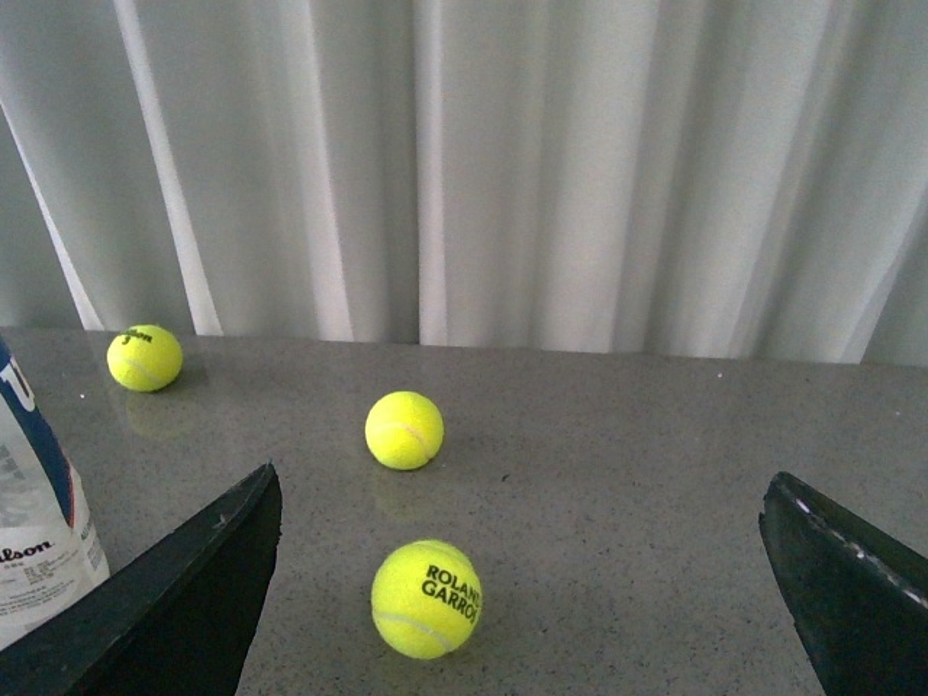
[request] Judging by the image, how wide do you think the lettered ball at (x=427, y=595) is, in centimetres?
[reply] 6.3
